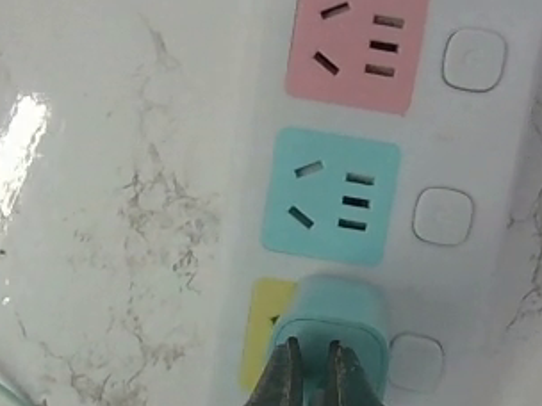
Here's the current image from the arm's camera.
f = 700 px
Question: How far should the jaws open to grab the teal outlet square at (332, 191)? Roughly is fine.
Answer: 4 centimeters

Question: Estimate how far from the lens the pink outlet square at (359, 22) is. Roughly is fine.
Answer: 21 centimeters

